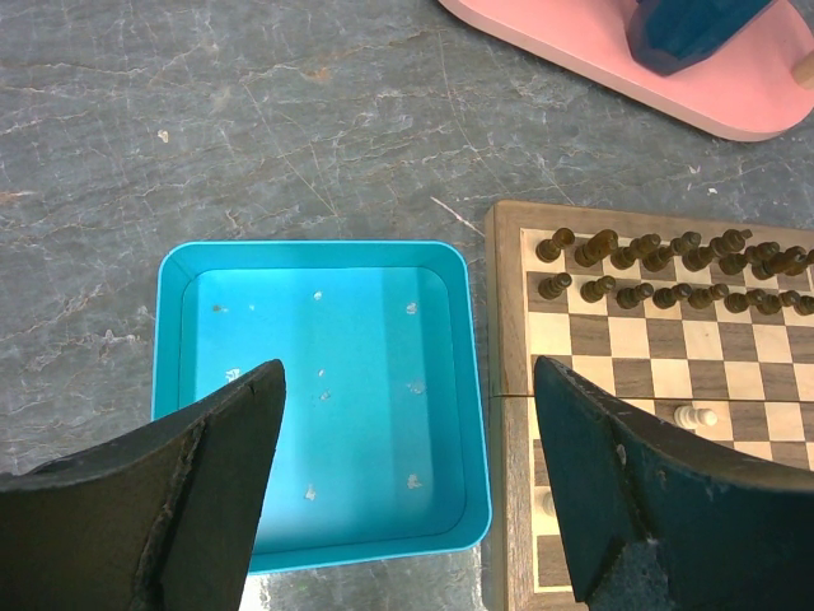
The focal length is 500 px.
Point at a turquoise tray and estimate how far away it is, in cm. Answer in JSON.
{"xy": [379, 476], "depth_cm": 32.7}
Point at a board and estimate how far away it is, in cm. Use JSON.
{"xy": [739, 365], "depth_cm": 37.0}
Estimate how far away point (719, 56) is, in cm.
43.7
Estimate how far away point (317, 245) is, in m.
0.306
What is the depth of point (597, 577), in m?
0.098
